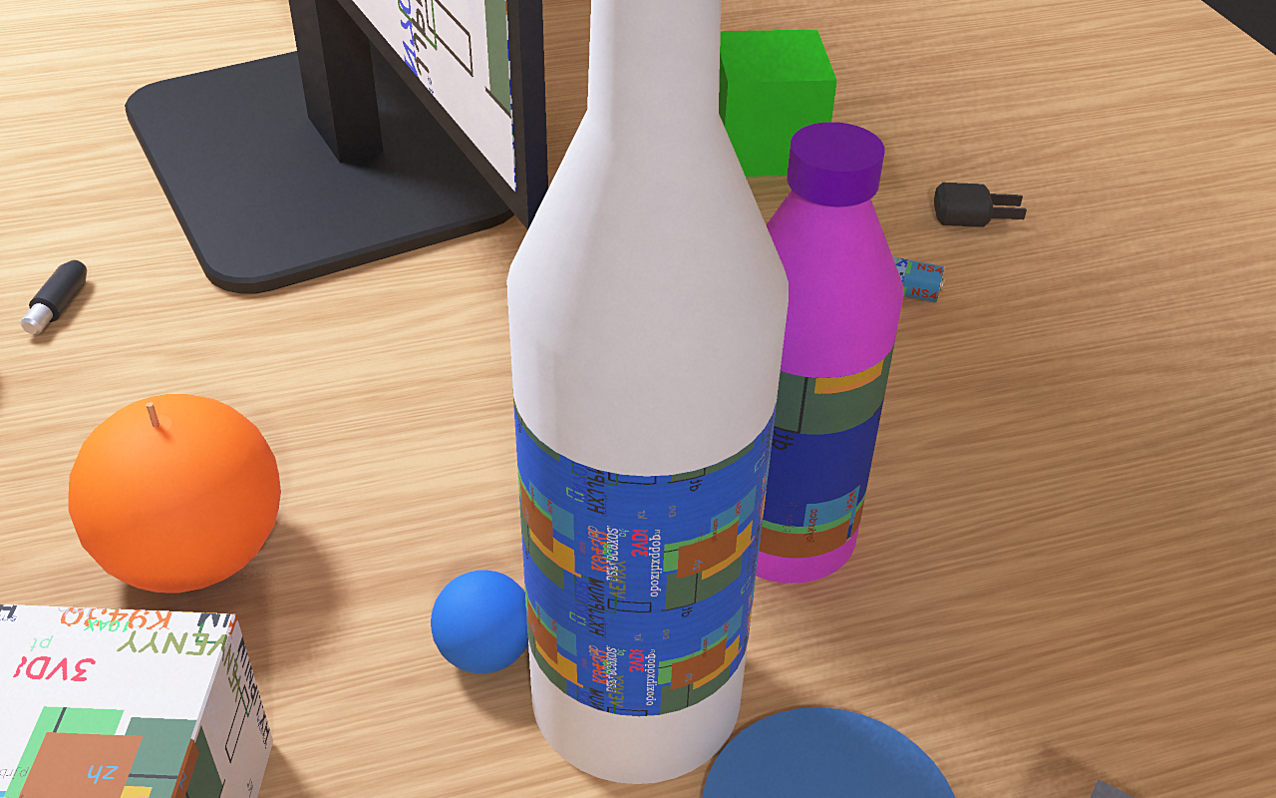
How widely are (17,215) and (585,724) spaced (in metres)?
0.454

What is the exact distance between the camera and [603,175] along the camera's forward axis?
1.035 feet

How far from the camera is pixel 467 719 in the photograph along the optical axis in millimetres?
470

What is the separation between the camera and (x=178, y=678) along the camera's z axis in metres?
0.395

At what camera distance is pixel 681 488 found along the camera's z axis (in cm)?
35.7

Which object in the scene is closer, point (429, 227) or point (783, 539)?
point (783, 539)

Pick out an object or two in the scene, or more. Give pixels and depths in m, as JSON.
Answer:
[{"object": "plug", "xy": [974, 204], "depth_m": 0.694}]

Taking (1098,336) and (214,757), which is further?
(1098,336)

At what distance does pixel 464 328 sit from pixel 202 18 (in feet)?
1.239

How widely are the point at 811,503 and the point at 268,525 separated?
0.205m

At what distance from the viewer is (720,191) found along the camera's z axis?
320 mm

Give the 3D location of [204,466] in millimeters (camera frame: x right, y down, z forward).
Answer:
(-155, 24, 473)

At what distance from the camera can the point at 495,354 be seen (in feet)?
2.034

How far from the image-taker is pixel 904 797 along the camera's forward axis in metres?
0.446

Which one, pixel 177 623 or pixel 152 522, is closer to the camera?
pixel 177 623

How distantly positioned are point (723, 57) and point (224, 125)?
0.933 feet

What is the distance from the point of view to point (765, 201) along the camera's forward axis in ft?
2.360

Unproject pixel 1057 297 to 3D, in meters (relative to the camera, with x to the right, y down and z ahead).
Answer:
(0.210, -0.051, 0.660)
